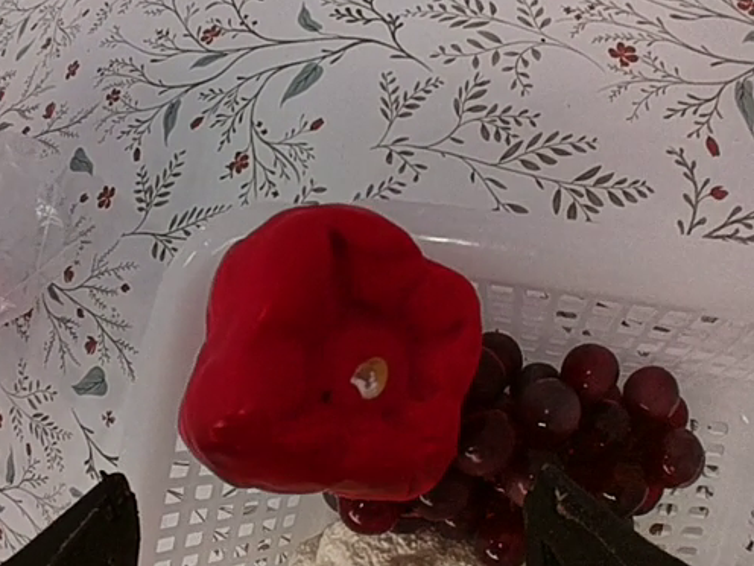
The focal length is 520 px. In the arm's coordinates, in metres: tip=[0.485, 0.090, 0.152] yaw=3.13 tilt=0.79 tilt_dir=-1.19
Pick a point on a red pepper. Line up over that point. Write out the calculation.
Red pepper: pixel (339, 356)
Going straight down, the gripper lands at: (337, 496)
Error right in the image ≈ 0.003 m
Error up in the image ≈ 0.029 m
Image right, in the arm's axes = (cos(yaw), sin(yaw)) = (cos(3.13), sin(3.13)) = (-1.000, 0.012)
Image up, in the arm's axes = (-sin(yaw), cos(yaw)) = (-0.012, -1.000)
Move = error right · image right + error up · image up = 0.003 · (-1.000, 0.012) + 0.029 · (-0.012, -1.000) = (-0.003, -0.029) m
New position = tip + move = (0.485, 0.090) + (-0.003, -0.029) = (0.482, 0.061) m
Distance to move = √((-0.003)² + (-0.029)²) = 0.029 m
Lined up before moving (within 0.02 m)? 0.029 ≥ 0.02, so no
